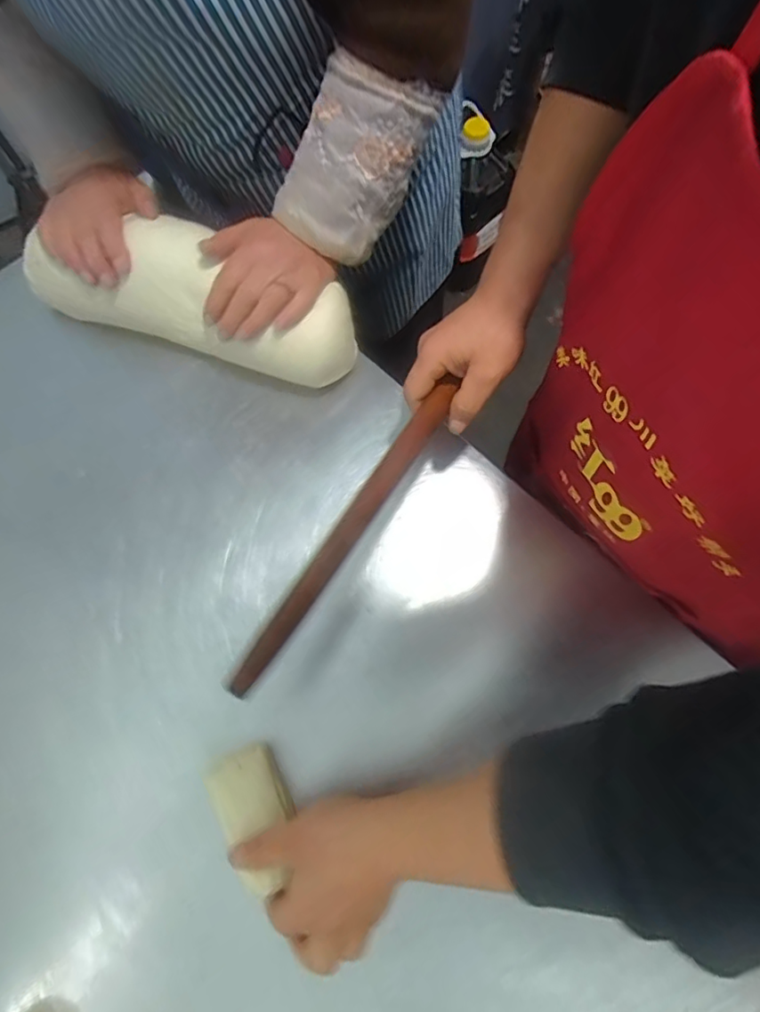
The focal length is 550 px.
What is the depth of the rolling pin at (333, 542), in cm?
40.9
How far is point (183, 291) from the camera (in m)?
0.515
